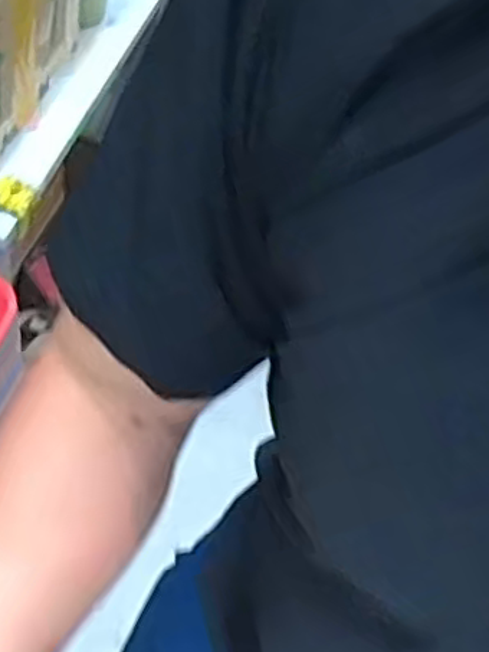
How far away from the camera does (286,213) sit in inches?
8.76

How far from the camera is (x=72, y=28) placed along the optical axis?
0.888m

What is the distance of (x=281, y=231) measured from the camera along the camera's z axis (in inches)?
9.06

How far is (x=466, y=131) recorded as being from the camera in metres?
0.186

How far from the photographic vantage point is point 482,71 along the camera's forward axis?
0.180 meters

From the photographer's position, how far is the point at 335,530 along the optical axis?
0.286 metres

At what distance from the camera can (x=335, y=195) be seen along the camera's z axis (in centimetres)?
20.6

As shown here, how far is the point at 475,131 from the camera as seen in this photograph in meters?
0.185

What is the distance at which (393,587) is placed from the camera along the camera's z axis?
0.271 metres
